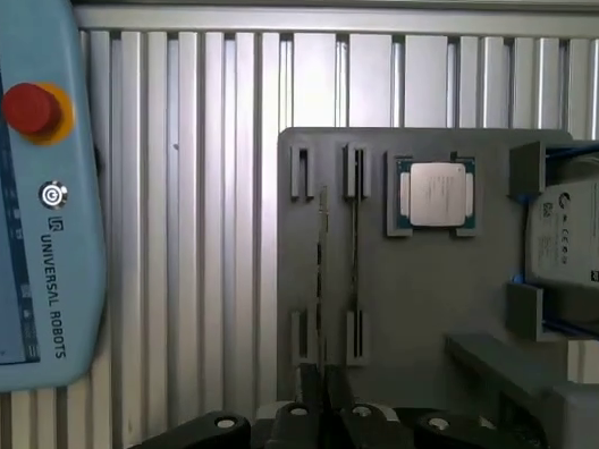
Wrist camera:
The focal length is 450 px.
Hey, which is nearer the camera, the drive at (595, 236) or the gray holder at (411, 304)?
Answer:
The drive, by the look of it.
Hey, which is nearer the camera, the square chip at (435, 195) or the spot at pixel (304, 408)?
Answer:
The spot at pixel (304, 408), by the look of it.
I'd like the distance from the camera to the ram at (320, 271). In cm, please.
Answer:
31.0 cm from the camera.
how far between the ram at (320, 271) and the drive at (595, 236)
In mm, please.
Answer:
Around 162 mm, point to point.
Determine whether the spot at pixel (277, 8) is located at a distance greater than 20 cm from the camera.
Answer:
Yes.
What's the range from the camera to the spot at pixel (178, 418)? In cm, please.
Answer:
Roughly 31.0 cm from the viewpoint.
